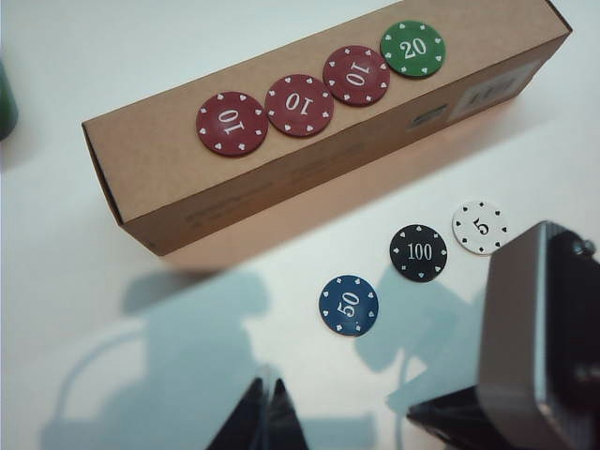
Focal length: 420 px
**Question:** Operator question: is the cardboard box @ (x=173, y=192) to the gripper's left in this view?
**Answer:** Yes.

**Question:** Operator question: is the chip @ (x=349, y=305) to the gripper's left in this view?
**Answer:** No.

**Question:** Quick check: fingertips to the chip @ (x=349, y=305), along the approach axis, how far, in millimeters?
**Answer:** The chip @ (x=349, y=305): 153mm.

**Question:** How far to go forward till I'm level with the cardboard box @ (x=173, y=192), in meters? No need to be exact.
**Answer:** 0.14m forward.

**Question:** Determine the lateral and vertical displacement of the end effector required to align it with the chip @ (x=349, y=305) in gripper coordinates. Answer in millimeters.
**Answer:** It's 35mm right and 100mm down.

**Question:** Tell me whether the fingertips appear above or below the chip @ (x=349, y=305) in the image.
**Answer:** In the image, the fingertips are below the chip @ (x=349, y=305).

